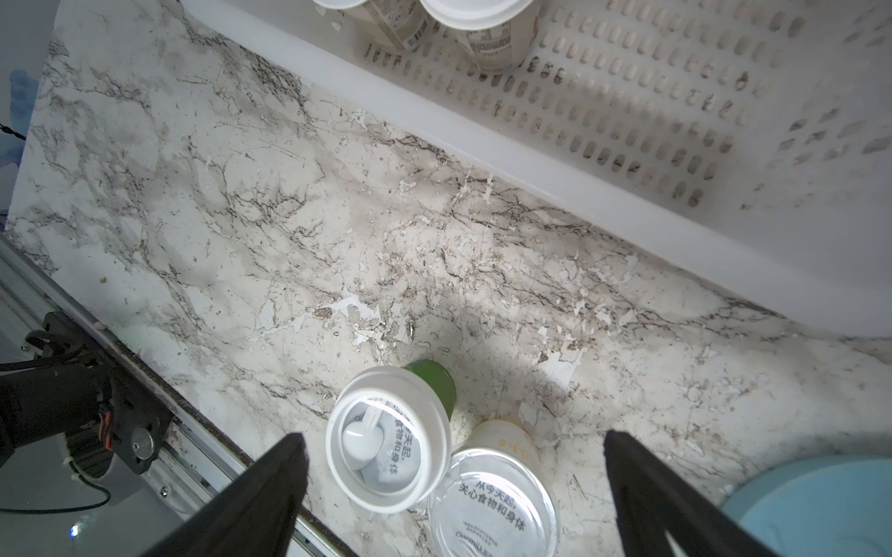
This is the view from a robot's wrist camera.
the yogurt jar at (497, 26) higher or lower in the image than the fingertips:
higher
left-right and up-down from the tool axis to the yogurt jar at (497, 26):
2.2 centimeters right and 12.1 centimeters up
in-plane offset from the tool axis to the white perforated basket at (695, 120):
14.5 centimeters right and 8.2 centimeters up
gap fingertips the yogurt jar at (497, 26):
17.5 centimeters
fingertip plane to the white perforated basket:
14.3 centimeters
